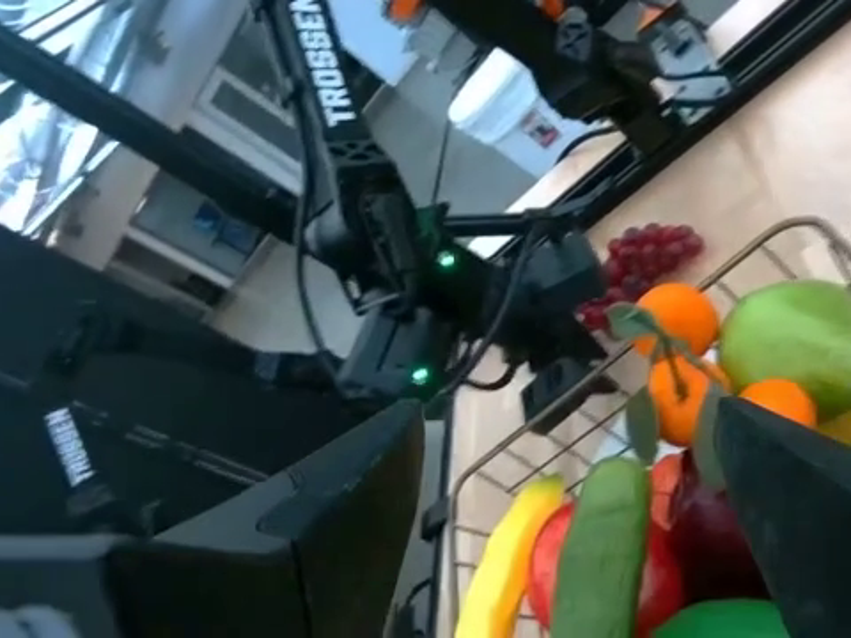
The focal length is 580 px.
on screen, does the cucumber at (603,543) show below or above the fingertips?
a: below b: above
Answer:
a
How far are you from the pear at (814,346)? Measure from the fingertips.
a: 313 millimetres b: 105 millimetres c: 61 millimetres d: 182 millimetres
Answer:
d
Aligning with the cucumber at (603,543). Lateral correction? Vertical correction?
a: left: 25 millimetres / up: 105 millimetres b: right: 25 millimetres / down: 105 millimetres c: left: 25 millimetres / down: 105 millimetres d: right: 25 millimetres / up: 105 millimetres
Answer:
b
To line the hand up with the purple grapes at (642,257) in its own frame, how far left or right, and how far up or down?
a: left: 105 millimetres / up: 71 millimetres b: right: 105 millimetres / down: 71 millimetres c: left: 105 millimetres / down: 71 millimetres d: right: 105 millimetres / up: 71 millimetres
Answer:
b
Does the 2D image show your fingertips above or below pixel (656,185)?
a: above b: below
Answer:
b
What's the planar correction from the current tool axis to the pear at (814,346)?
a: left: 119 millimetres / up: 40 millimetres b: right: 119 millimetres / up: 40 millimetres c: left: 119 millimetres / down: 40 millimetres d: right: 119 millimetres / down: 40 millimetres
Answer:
d
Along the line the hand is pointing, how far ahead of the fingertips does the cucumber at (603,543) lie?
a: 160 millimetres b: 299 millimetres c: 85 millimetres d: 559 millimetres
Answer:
c
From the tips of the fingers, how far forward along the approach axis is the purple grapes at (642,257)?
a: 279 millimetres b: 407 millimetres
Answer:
b
